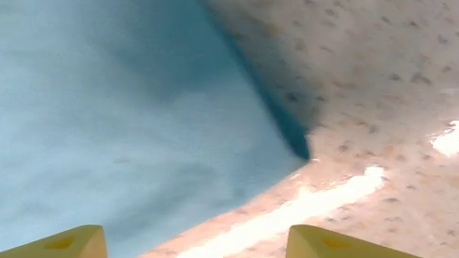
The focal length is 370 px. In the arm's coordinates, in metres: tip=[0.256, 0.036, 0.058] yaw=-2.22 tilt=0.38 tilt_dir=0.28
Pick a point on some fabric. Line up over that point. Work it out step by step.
Fabric: pixel (69, 92)
Where the gripper would land: (231, 175)
Error right in the image ~ -0.062 m
Error up in the image ~ 0.029 m
Image right, in the arm's axes = (cos(yaw), sin(yaw)) = (cos(-2.22), sin(-2.22)) = (-0.605, -0.797)
Image up, in the arm's axes = (-sin(yaw), cos(yaw)) = (0.797, -0.605)
Move = error right * image right + error up * image up = -0.062 * (-0.605, -0.797) + 0.029 * (0.797, -0.605) = (0.061, 0.032) m
Target = tip + move = (0.256, 0.036) + (0.061, 0.032) = (0.317, 0.068) m
Length of the move = sqrt(0.061**2 + 0.032**2) = 0.069 m
Lined up to begin with (within 0.02 m)? 0.069 >= 0.02, so no
